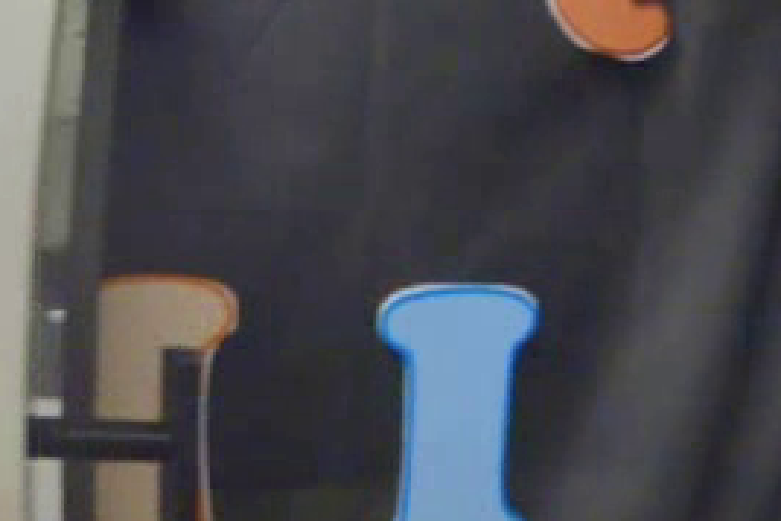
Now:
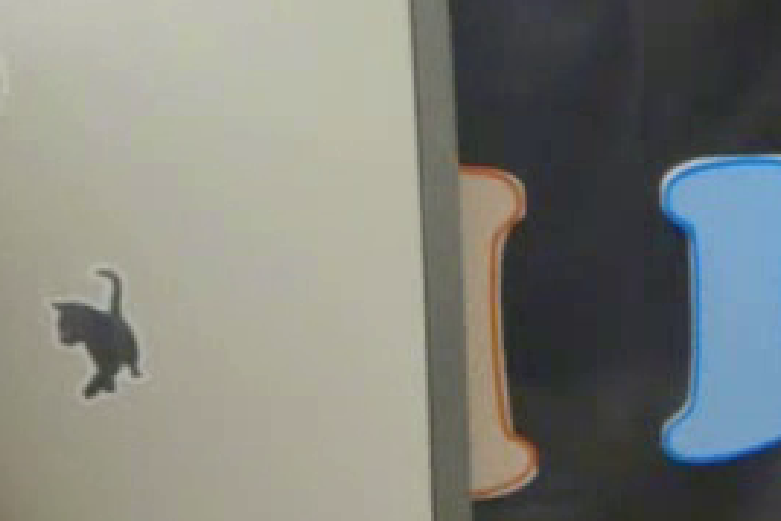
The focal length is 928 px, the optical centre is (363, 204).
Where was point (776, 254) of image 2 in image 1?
[497, 382]
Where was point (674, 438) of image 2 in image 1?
out of view
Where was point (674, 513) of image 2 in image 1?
out of view
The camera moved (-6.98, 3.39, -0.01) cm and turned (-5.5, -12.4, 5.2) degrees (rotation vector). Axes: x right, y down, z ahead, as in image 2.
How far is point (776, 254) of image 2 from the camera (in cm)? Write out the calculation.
In image 1: (497, 382)
Lens distortion: too large to triangulate
Depth ≈ 79.9 cm
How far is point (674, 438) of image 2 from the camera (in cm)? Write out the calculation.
In image 1: out of view, so can't triangulate
Depth ≈ 80.0 cm
